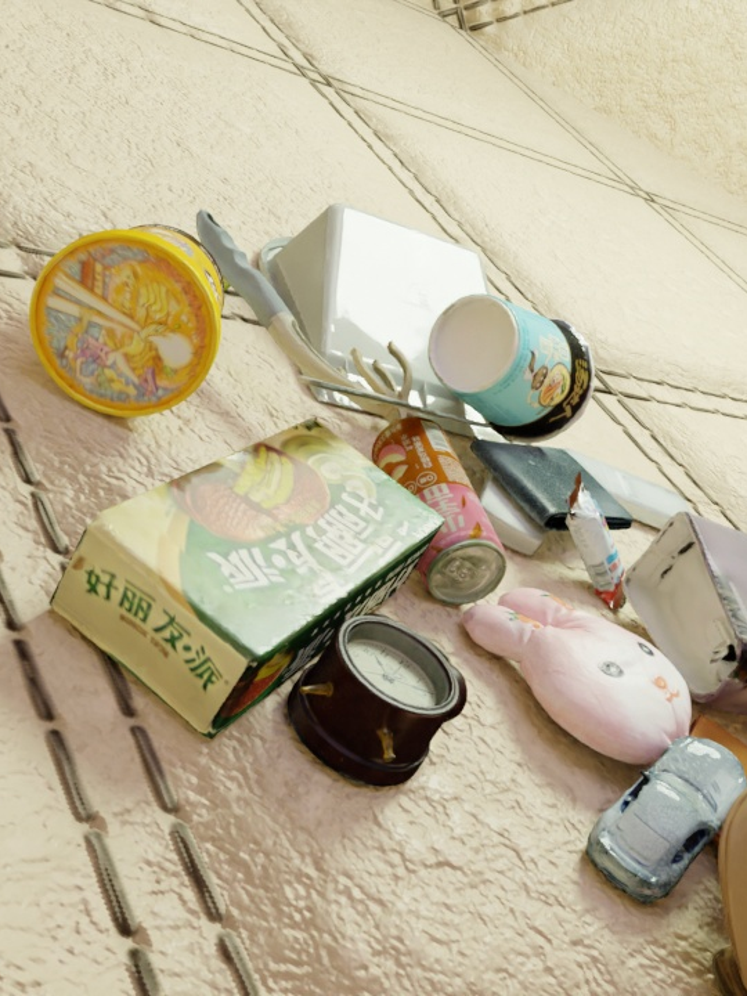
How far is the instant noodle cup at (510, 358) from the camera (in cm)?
100.6
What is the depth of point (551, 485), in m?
1.00
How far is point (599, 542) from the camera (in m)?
0.94
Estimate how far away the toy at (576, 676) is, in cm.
81.8
